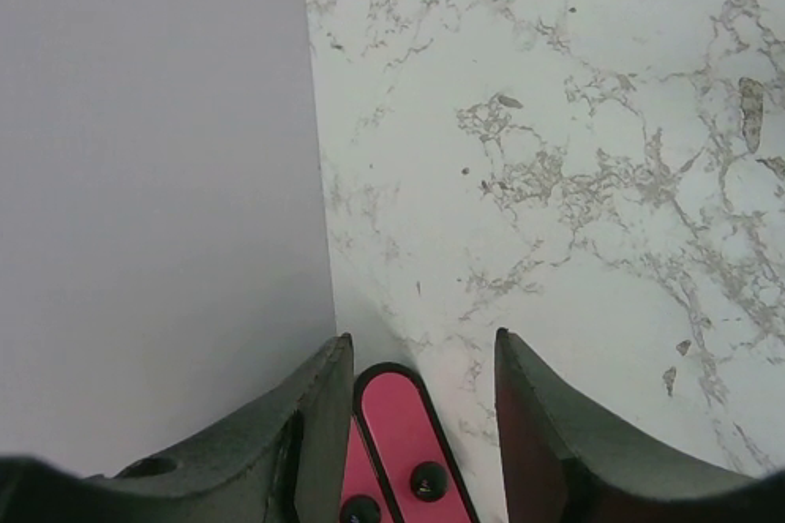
The pink drawers at (397,430) is at a depth of 48.9 centimeters.
For the fingers to line up with the pink drawers at (397,430), the hand should shift 2.3 centimeters left.
